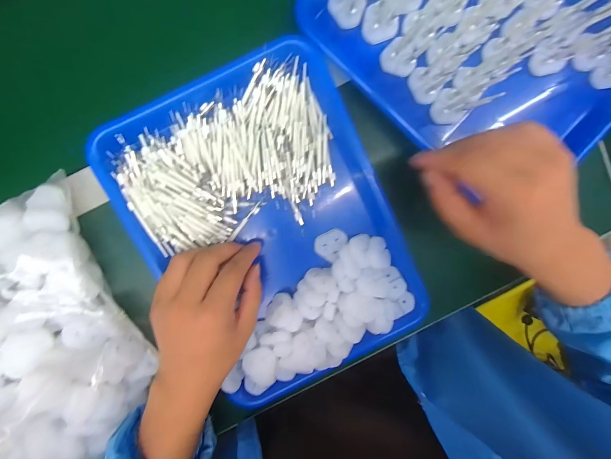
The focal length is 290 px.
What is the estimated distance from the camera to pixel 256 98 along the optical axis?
0.295 metres

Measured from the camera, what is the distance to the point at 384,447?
0.338 metres

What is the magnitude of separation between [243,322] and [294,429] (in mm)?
182

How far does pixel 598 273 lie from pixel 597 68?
0.243m

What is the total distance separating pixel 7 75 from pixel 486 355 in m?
1.440

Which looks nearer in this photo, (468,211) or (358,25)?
(468,211)

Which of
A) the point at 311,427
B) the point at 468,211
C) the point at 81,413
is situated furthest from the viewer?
the point at 311,427

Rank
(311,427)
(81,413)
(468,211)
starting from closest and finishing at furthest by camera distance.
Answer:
(468,211), (81,413), (311,427)

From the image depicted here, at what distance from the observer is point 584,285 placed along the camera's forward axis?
0.250 m

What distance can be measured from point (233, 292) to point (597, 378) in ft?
1.188

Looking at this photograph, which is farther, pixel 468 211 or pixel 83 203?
pixel 83 203

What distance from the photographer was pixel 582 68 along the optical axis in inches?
12.96

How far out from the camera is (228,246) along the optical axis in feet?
0.965

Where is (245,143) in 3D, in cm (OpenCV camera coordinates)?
(-6.1, -8.9, 30.3)

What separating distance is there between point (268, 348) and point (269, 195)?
0.164 metres

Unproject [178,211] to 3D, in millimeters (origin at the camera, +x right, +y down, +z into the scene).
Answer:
(-129, -19, 298)

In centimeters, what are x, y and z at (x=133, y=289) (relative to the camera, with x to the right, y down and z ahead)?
(-19.5, 6.8, 33.4)

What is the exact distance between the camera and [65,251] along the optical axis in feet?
0.941

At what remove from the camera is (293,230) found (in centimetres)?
32.9

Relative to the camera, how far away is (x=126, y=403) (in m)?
0.322

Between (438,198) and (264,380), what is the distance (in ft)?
0.822

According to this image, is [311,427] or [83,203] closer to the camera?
[83,203]

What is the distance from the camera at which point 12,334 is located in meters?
0.279
